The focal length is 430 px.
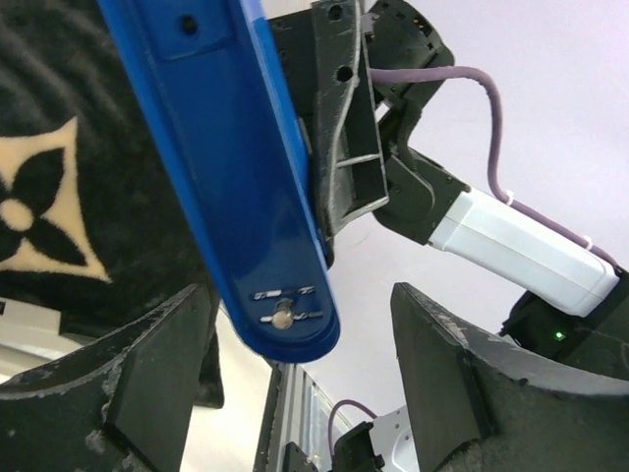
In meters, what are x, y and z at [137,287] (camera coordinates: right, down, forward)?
(-0.158, 0.046, 0.373)

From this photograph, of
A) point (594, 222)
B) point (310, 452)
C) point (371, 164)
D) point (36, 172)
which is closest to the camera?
point (371, 164)

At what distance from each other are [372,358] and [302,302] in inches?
28.15

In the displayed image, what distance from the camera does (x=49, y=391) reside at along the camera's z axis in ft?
0.191

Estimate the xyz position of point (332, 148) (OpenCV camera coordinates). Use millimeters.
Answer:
(7, -34, 167)

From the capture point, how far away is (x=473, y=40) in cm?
63.4

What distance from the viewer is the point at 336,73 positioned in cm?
19.3

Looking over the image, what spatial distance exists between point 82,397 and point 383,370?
2.666 feet

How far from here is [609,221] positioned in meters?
0.713

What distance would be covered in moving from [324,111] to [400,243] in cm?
58.2

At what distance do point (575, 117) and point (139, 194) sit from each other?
0.652 meters

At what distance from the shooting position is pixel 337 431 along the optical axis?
0.779 meters

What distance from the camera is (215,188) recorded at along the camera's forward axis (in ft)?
0.402

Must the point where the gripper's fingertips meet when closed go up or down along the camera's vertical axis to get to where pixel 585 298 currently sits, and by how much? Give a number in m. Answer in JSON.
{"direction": "down", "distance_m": 0.035}

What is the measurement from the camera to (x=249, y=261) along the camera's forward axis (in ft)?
0.441

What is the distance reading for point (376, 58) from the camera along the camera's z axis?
10.93 inches

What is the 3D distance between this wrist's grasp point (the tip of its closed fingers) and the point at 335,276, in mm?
617

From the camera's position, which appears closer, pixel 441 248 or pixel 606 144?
pixel 441 248

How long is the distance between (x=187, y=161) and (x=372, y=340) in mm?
732

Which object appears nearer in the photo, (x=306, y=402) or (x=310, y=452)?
(x=310, y=452)

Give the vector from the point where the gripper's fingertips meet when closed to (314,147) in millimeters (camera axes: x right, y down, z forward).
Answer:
(6, -54, 21)

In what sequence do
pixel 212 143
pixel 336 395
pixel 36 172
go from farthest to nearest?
1. pixel 336 395
2. pixel 36 172
3. pixel 212 143

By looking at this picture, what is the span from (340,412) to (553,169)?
1.925 ft

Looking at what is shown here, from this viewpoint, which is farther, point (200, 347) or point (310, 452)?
point (310, 452)

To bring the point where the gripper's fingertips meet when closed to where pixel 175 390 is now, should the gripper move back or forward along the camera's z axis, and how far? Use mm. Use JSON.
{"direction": "back", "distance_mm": 41}

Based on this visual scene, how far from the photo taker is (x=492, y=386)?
0.071 meters

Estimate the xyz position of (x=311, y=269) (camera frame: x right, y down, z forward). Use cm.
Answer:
(-0.1, 1.1, 13.5)
